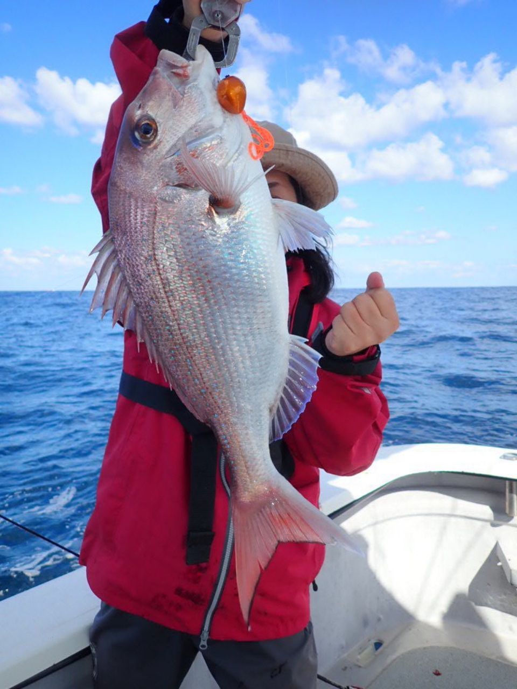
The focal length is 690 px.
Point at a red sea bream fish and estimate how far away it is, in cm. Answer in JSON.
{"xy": [214, 290], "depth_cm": 74.5}
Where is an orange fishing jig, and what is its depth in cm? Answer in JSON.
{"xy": [258, 138], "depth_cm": 81.5}
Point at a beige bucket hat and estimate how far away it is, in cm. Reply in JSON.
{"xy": [300, 167], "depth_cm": 100.2}
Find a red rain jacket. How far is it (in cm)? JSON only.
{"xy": [162, 465], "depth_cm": 90.2}
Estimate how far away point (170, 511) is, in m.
0.894
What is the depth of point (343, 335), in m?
0.792
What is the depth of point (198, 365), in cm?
76.3
